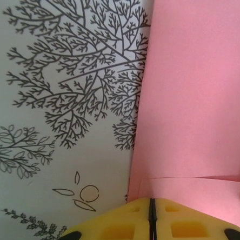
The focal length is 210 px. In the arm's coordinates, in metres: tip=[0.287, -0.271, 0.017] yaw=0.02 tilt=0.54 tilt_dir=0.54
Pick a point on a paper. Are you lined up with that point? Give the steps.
Paper: pixel (222, 92)
Spot straight below the gripper: (151, 205)
Gap right in the image ~ 0.035 m
Gap up in the image ~ 0.049 m
Image right, in the arm's axes = (cos(yaw), sin(yaw)) = (cos(0.02), sin(0.02)) = (1.000, 0.020)
Image up, in the arm's axes = (-sin(yaw), cos(yaw)) = (-0.020, 1.000)
Move = gap right * image right + gap up * image up = 0.035 * (1.000, 0.020) + 0.049 * (-0.020, 1.000) = (0.034, 0.050) m
New position = tip + move = (0.287, -0.271) + (0.034, 0.050) = (0.321, -0.221) m
Length of the move = sqrt(0.034**2 + 0.050**2) = 0.060 m
Lined up (within 0.02 m)? 0.060 >= 0.02, so no
